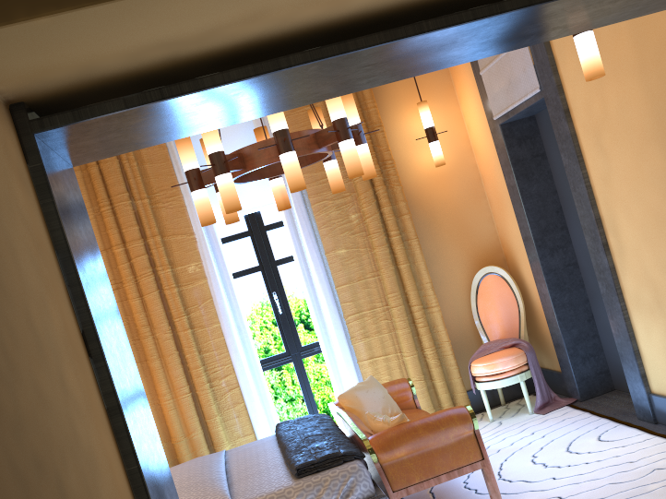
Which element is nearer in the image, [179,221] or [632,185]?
[632,185]

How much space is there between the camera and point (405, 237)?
21.5 ft

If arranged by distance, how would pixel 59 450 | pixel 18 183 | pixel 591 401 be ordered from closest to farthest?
pixel 59 450 < pixel 18 183 < pixel 591 401

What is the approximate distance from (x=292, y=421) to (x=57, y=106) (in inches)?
140

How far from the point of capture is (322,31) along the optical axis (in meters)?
2.41

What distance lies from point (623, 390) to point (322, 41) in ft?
14.3

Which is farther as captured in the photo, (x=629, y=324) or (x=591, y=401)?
(x=591, y=401)

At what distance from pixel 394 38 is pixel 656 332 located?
121 inches

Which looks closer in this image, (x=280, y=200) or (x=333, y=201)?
(x=280, y=200)

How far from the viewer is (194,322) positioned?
20.7 ft

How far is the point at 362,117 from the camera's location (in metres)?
6.52

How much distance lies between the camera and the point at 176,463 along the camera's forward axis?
20.5 feet

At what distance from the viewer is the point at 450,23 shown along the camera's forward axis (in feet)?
7.92

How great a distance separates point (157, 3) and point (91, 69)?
1.33 ft

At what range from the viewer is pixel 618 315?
5.00 metres

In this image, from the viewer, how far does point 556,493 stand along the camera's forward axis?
4283 mm

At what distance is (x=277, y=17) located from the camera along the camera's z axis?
216cm

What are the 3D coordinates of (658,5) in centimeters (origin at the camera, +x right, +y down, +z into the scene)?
(120, -90, 300)

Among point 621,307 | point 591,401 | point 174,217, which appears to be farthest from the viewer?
point 174,217

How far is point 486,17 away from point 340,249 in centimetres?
413

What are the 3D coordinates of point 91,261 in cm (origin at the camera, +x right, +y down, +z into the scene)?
(-74, 4, 255)

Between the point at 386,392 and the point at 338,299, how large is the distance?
1.16 m

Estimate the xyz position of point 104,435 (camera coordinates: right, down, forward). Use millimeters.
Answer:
(-579, 475, 2099)
